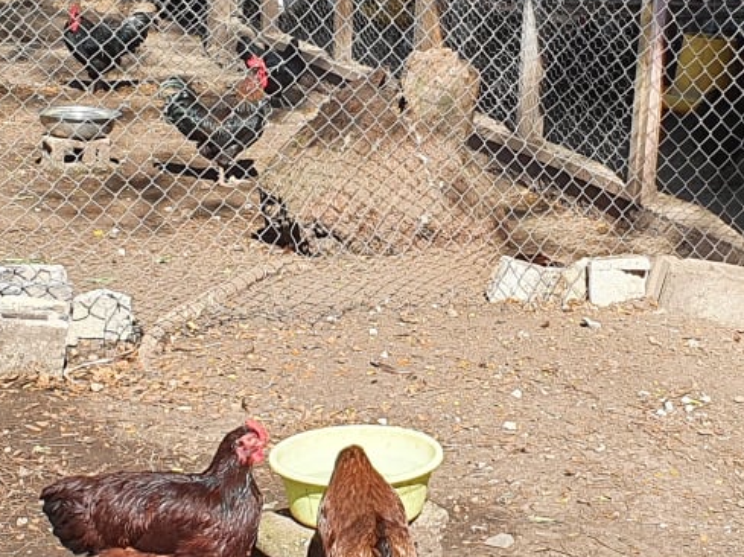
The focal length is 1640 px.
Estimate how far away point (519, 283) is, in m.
7.523
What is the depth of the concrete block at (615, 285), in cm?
752.0
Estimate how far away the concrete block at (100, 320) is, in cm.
655.9
